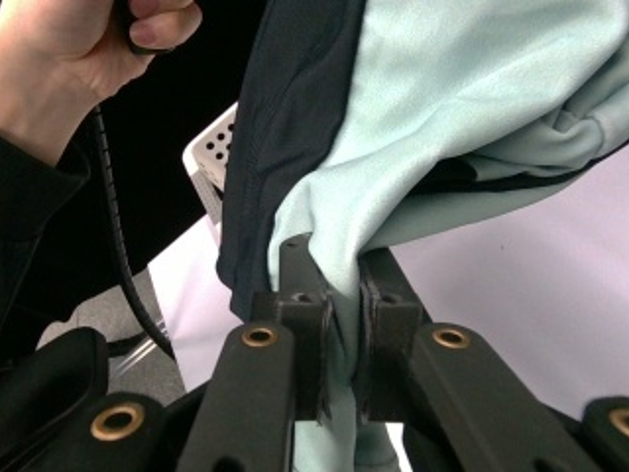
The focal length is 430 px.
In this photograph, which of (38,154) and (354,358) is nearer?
(354,358)

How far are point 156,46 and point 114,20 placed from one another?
24mm

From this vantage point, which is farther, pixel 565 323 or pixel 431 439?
pixel 565 323

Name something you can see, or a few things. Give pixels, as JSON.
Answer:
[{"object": "mint cloth", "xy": [460, 107]}]

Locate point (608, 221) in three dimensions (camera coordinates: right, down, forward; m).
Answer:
(0.183, -0.009, 0.278)

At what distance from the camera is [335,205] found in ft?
0.345

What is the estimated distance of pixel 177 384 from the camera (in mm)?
1208

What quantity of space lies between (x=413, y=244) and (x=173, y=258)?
25.7 cm

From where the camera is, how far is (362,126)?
127mm

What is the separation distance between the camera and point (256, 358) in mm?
64

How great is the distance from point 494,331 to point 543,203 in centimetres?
9.8

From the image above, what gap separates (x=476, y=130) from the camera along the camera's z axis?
93mm

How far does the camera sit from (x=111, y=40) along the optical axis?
204 mm

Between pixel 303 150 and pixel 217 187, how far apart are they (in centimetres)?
26.7

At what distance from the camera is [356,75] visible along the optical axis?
13.4 cm

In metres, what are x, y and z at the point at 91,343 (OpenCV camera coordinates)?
(-0.197, 0.095, 0.364)

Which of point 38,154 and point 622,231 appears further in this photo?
point 622,231

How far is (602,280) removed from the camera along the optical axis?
0.262 metres
